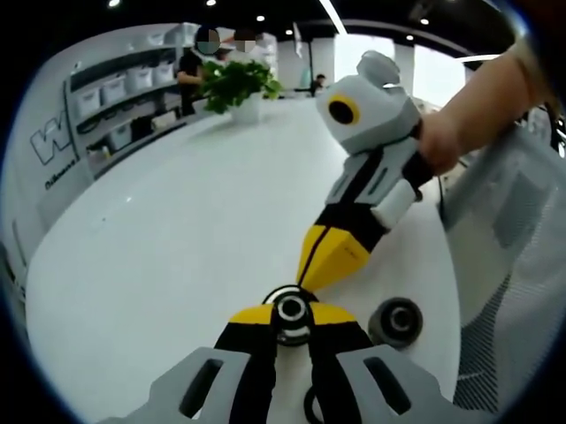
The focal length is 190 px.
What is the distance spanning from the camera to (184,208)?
25.8cm

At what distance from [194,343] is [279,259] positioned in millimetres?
113

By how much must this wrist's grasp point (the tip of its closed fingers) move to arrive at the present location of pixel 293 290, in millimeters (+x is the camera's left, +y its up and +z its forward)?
(1, 3, 19)

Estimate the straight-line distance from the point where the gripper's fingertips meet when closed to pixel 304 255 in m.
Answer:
0.04

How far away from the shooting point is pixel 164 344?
4.24 inches

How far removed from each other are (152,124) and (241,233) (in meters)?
2.24

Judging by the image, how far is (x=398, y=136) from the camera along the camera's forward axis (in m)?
0.11

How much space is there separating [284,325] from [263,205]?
0.17m

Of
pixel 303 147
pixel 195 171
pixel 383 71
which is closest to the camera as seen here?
pixel 383 71

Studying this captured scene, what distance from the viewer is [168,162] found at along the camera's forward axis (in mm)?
448

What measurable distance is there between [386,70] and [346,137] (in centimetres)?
7.0

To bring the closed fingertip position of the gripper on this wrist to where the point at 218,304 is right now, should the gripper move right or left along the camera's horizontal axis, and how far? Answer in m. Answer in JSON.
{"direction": "left", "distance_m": 0.065}

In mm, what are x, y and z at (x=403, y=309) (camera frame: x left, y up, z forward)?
(-83, -68, 107)

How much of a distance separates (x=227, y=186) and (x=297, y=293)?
0.733 ft

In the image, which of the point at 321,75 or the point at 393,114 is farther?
the point at 321,75

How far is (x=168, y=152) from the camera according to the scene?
53.5 cm

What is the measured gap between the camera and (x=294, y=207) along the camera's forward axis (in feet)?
0.78

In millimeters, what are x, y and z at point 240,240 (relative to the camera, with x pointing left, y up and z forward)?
(53, -26, 200)

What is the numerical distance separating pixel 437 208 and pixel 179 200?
1.349ft

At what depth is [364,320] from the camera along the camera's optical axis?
0.406ft

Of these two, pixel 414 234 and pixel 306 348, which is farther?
pixel 414 234

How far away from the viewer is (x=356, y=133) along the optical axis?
13.3 centimetres

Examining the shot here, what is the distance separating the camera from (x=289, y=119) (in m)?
0.68

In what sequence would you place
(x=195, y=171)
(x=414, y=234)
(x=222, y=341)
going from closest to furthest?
1. (x=222, y=341)
2. (x=414, y=234)
3. (x=195, y=171)

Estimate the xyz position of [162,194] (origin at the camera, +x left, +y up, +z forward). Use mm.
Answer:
(245, 43, 301)

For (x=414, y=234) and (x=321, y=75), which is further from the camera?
(x=321, y=75)

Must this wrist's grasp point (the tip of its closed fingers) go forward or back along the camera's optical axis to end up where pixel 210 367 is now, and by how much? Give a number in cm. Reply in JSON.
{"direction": "back", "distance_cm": 6.7}
